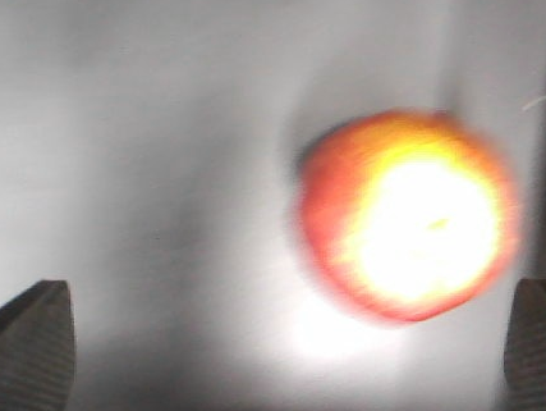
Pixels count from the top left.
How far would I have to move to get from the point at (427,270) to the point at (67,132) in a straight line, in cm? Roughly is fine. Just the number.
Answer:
16
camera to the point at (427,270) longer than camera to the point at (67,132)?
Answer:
No.
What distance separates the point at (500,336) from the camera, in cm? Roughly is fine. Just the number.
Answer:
30
